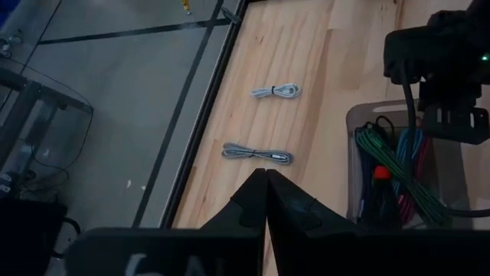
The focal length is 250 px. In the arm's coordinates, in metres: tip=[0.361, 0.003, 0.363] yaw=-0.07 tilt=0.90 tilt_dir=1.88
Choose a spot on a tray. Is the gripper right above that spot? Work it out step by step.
Tray: pixel (360, 154)
Where the gripper would land: (348, 241)
Gap right in the picture ≈ 0.046 m
Gap up in the picture ≈ 0.132 m
Picture right, in the arm's axes = (cos(yaw), sin(yaw)) = (cos(-0.07), sin(-0.07)) = (0.998, -0.070)
Picture up, in the arm's axes = (-sin(yaw), cos(yaw)) = (0.070, 0.998)
Move = gap right · picture right + gap up · picture up = 0.046 · (0.998, -0.070) + 0.132 · (0.070, 0.998) = (0.055, 0.129) m
New position = tip + move = (0.361, 0.003) + (0.055, 0.129) = (0.416, 0.132) m
Length of the move = √(0.055² + 0.129²) = 0.140 m
Lined up (within 0.02 m)? 0.140 ≥ 0.02, so no
